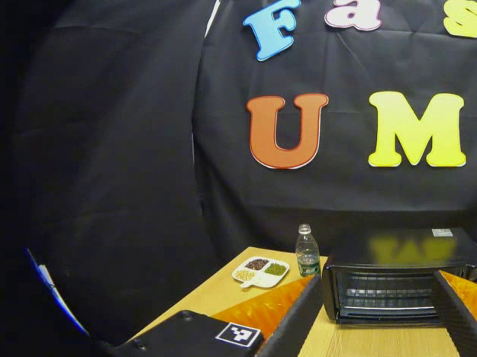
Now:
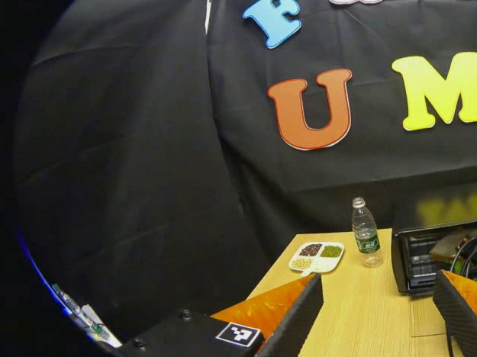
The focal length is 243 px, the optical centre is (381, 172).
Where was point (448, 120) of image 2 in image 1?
[414, 161]
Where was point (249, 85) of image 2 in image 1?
[232, 94]
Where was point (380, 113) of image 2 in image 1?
[348, 144]
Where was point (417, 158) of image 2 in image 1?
[378, 194]
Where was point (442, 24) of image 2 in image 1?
[429, 61]
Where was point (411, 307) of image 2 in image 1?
[339, 335]
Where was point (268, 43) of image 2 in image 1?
[258, 54]
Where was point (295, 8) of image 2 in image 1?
[292, 24]
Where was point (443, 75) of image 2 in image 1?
[418, 115]
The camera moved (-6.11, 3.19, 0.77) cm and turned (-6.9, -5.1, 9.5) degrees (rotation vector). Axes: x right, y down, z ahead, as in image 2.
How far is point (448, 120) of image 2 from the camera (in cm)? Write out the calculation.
Same point in image 1: (414, 161)
Lens distortion: too large to triangulate
Depth ~ 77.7 cm
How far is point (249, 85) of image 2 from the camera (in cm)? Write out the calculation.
Same point in image 1: (232, 94)
Lens distortion: too large to triangulate
Depth ~ 75.0 cm
